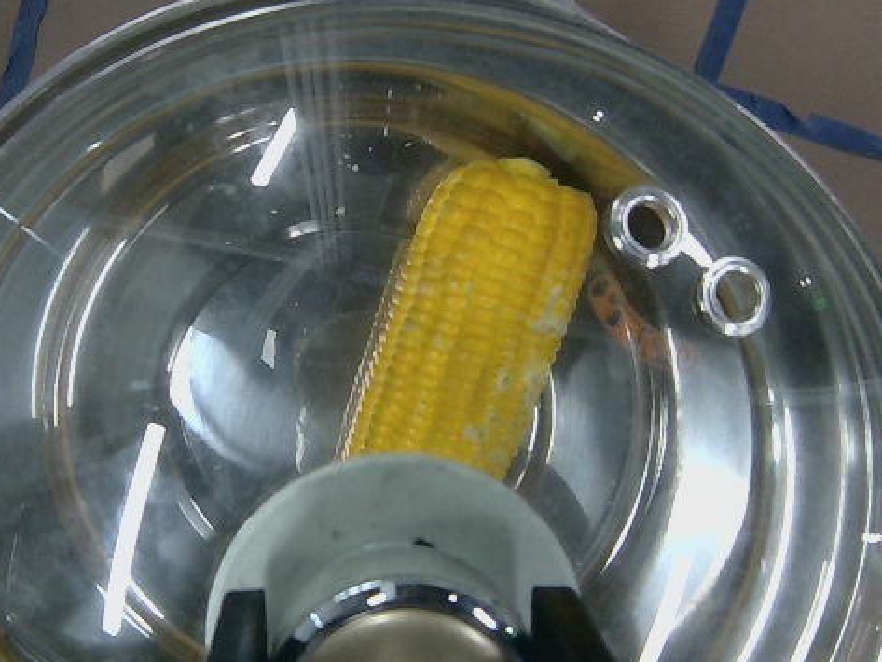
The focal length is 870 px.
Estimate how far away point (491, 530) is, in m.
0.157
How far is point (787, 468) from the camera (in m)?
0.216
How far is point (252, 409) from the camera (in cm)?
29.0
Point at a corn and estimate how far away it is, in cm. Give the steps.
Position in the image: (468, 329)
Edge pixels: (389, 290), (554, 352)
Size in the image = √((554 - 389)² + (352 - 290)²) = 176 px
Actual size ≈ 5.0 cm
Depth = focal length × actual size / size in the image = 870 × 5.0 / 176 = 24.7 cm
